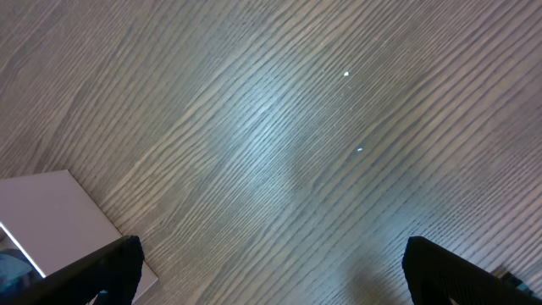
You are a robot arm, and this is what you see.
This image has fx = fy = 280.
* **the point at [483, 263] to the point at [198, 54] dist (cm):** 38
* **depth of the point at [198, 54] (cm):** 32
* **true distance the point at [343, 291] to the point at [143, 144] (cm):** 29
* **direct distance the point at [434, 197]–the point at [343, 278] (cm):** 13
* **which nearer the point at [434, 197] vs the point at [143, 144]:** point at [434, 197]
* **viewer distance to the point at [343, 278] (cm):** 31
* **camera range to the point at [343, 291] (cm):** 31
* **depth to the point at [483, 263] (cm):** 28
